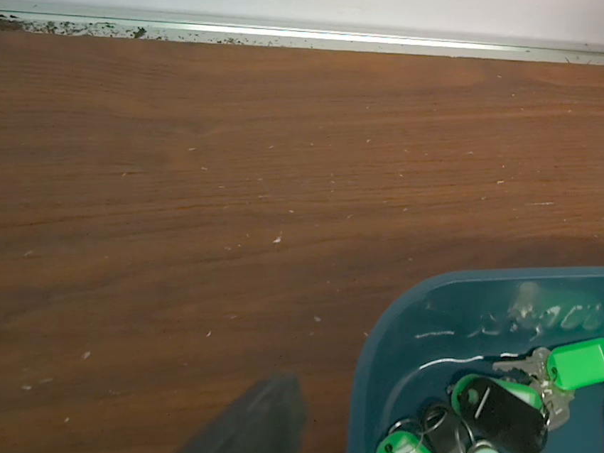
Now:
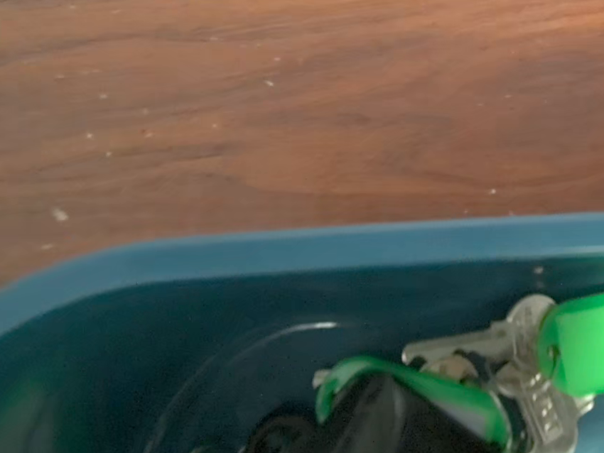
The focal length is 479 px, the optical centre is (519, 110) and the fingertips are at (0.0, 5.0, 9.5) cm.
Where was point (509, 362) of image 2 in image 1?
[536, 376]
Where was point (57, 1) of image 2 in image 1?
[309, 222]
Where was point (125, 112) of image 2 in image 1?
[344, 272]
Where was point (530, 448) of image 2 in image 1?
[549, 417]
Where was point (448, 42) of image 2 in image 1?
[486, 242]
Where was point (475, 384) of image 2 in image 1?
[524, 385]
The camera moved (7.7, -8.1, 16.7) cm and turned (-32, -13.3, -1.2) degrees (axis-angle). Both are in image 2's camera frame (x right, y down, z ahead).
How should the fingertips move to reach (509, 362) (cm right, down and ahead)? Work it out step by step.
Match in image 1: (536, 376)
Lens distortion: small
Corrected for the turn = (536, 376) rotated by (32, 13.3, 1.2) degrees = (641, 89)
Shift in y = 89 - 362 = -273 px
Pixels from centre = 89 - 110 = -21 px
Depth = (focal length · move down - pixels from centre · move ahead) / shift = (479 · (-8.1) - (-21) · 16.7) / (-273) = (-3879.9 - (-350.7)) / (-273) = -3529.2 / (-273) = 12.9 cm
Right of the camera ≈ -0.3 cm
Down from the camera ≈ 6.3 cm
From the fingertips = (right, down, depth) - fingertips = (-0.3, 6.3, 12.9) - (0.0, 5.0, 9.5) = (-0.3, 1.3, 3.4) cm
If I closed now, would that point be between the fingertips? no
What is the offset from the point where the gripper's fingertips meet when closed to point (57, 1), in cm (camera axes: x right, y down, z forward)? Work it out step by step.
Match in image 1: (309, 222)
Lens distortion: small
Corrected for the turn = (309, 222) rotated by (32, 13.3, 1.2) degrees = (430, -56)
Shift in x = 430 - 57 = 373 px
Pixels from centre = 430 - 519 = -89 px
Depth = (focal length · move right - pixels from centre · move ahead) / shift = (479 · 7.7 - (-89) · 16.7) / 373 = (3688.3 - (-1486.3)) / 373 = 5174.6 / 373 = 13.9 cm
Right of the camera ≈ -13.4 cm
Down from the camera ≈ -3.0 cm
From the fingertips = (right, down, depth) - fingertips = (-13.4, -3.0, 13.9) - (0.0, 5.0, 9.5) = (-13.4, -8.0, 4.4) cm
If I closed now, would that point be between the fingertips? no
